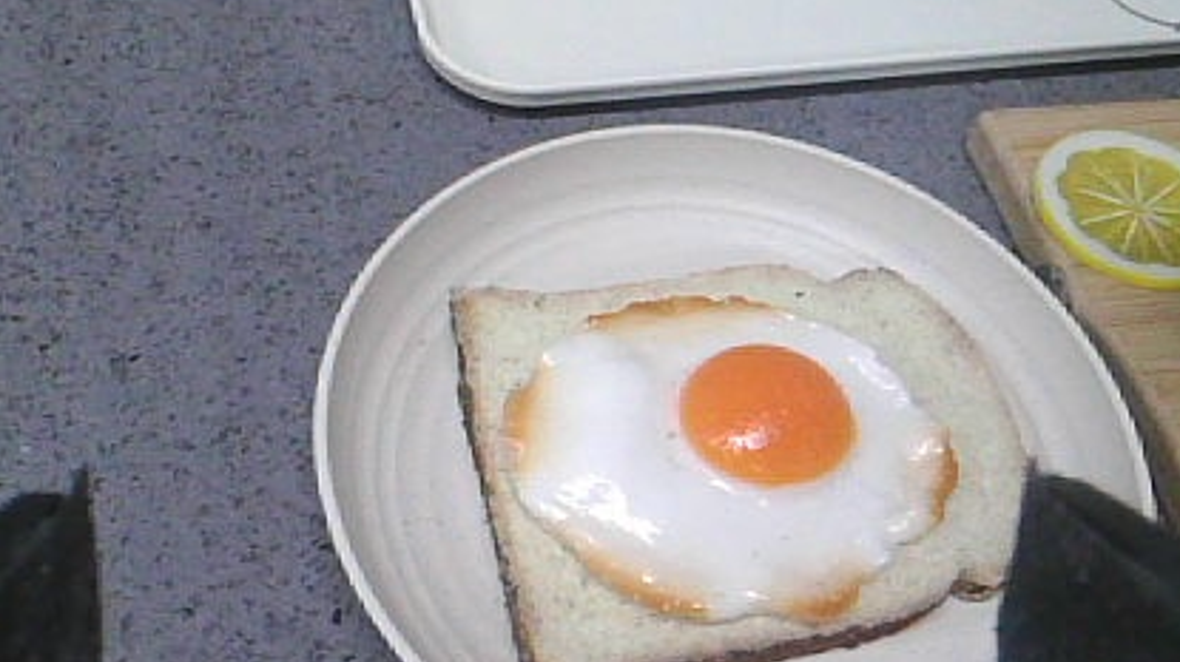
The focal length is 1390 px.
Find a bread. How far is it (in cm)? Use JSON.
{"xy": [584, 637], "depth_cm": 30.0}
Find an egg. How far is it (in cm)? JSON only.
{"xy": [723, 453], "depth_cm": 32.4}
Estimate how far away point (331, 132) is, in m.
0.42
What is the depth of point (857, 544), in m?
0.32
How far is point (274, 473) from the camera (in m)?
0.34
